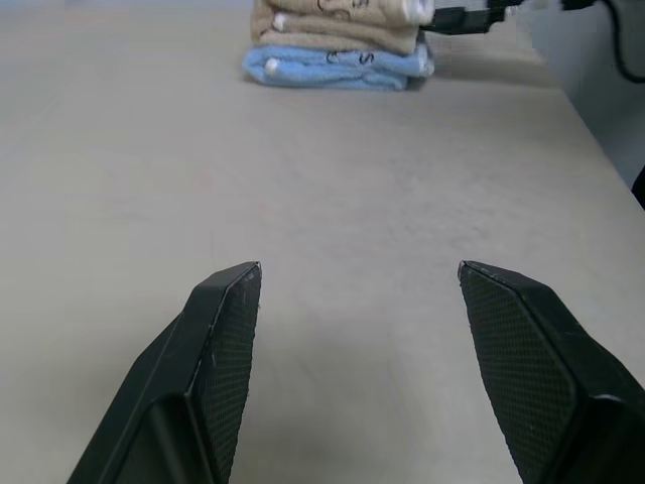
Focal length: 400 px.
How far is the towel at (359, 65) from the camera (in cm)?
37.0
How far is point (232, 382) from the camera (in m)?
0.076
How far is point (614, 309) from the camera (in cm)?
17.2
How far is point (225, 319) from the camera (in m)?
0.074
